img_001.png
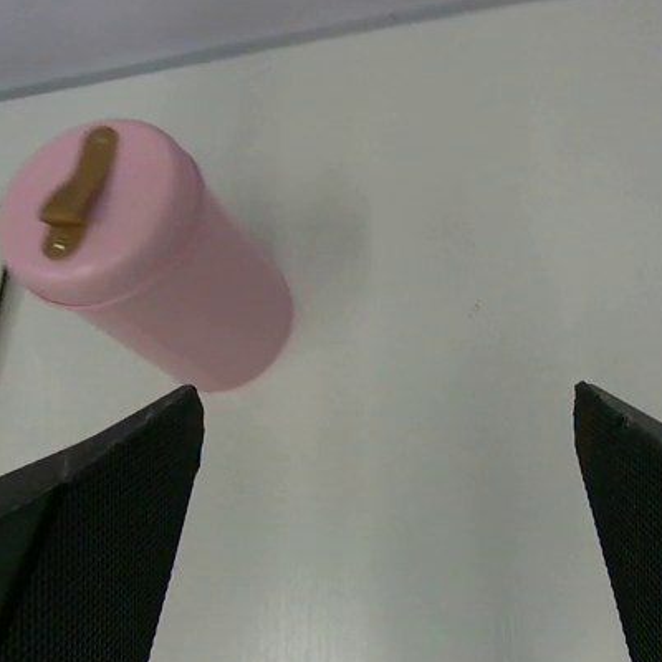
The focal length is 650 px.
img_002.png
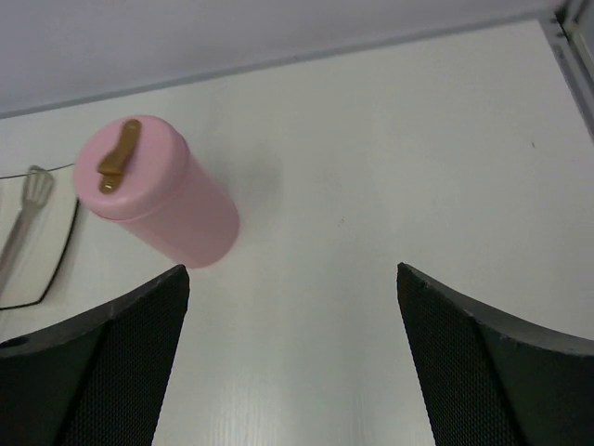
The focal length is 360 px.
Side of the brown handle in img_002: left.
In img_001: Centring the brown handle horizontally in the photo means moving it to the right.
